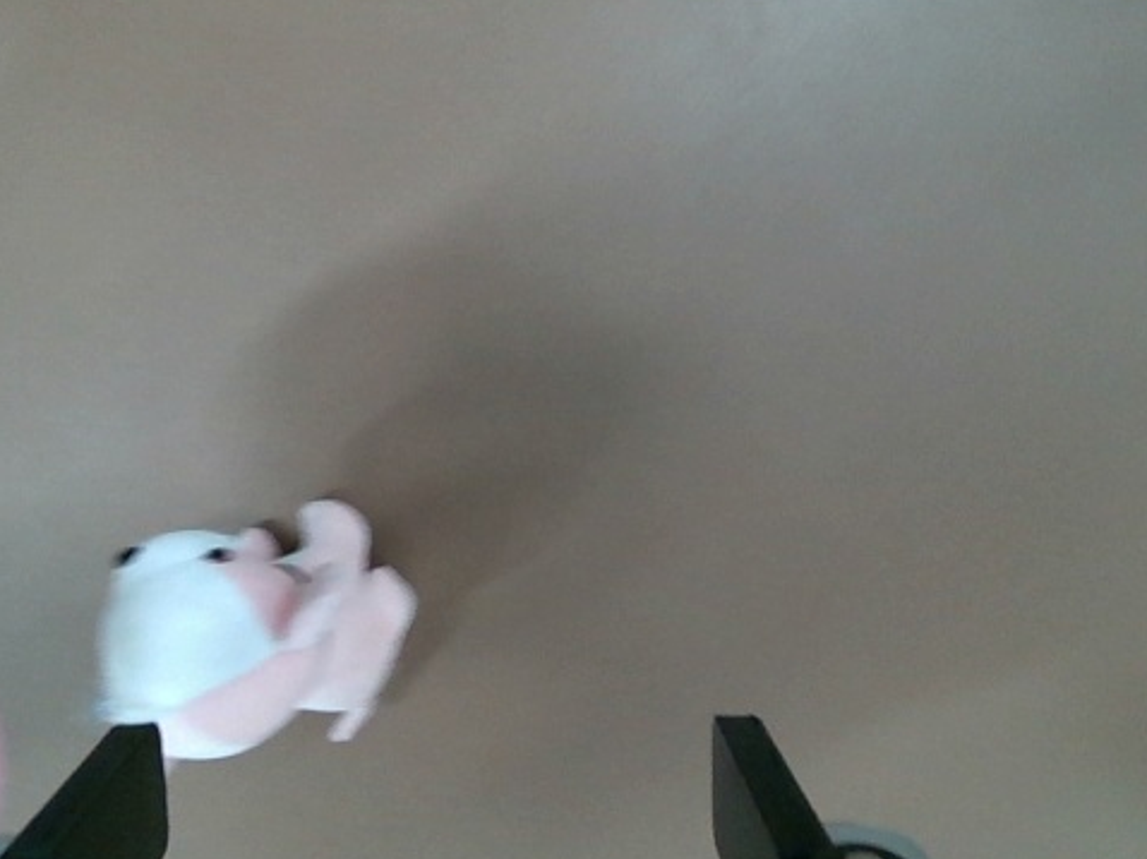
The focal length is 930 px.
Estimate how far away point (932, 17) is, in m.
0.46
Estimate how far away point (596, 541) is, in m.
0.55
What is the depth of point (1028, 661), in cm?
53.1
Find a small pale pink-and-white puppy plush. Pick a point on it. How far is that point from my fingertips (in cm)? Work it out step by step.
Where the fingertips would meet: at (439, 733), depth ≈ 16.4 cm
Small pale pink-and-white puppy plush: at (250, 644), depth ≈ 39.0 cm
Ahead = object depth − fingertip depth = 39.0 − 16.4 = 22.6 cm
Right of the fingertips ≈ -9.4 cm
Down from the fingertips ≈ 4.5 cm
Distance = √(ahead² + right² + down²) = √(22.6² + (-9.4)² + 4.5²) = 24.9 cm
